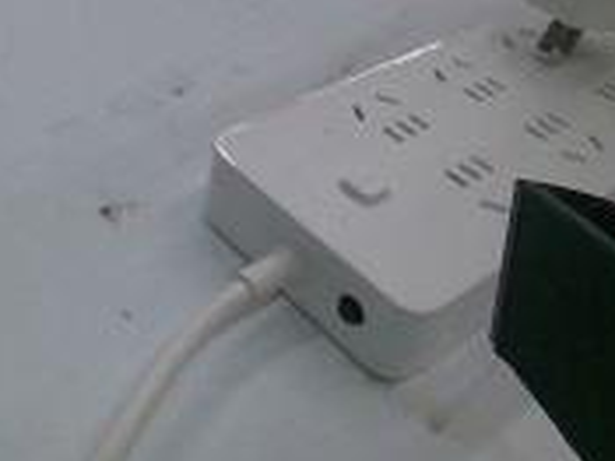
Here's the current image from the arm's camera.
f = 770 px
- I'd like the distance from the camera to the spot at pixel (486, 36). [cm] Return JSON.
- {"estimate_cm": 30.9}
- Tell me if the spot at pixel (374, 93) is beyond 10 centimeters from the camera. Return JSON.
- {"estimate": true}
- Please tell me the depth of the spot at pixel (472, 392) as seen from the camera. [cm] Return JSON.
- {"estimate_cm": 22.2}
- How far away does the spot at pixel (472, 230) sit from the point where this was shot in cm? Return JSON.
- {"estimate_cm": 22.5}
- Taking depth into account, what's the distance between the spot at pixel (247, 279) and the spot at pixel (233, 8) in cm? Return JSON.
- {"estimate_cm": 18.7}
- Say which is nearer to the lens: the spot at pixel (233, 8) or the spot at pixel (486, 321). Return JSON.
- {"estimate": "spot at pixel (486, 321)"}
